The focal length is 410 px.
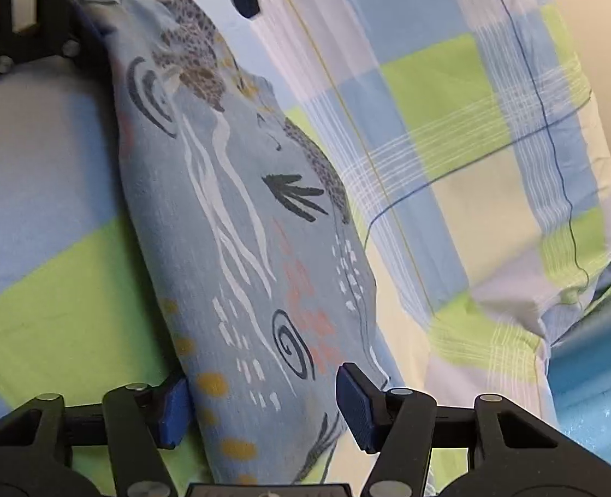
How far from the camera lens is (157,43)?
185mm

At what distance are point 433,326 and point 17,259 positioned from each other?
0.53m

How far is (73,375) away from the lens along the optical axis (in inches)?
4.36

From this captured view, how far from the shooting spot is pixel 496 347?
19.86 inches

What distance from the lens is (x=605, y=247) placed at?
0.56 metres

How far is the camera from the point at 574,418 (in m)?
0.51

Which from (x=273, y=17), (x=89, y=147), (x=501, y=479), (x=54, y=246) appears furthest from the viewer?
(x=273, y=17)

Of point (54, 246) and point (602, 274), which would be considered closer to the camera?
point (54, 246)

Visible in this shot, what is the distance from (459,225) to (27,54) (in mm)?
546

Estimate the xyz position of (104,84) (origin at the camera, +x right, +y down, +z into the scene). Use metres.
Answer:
(-0.097, -0.083, 0.173)

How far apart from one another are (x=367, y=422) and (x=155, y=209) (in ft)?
0.32

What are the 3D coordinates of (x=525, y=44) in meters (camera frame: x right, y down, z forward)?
(0.324, -0.303, 0.483)

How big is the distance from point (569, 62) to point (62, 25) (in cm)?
67.0

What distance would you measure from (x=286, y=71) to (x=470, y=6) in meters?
0.28

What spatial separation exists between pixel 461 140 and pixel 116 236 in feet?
1.66

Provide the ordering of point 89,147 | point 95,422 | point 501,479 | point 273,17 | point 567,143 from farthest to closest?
point 567,143 > point 273,17 > point 89,147 > point 95,422 > point 501,479

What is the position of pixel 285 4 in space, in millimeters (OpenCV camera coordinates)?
(-20, -318, 463)

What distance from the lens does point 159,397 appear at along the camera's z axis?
0.10m

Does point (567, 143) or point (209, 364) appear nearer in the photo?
point (209, 364)

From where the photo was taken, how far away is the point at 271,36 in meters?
0.47

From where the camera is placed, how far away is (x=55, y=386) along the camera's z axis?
10.4 centimetres

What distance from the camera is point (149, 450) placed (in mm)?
64

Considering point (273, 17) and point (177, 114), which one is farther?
point (273, 17)
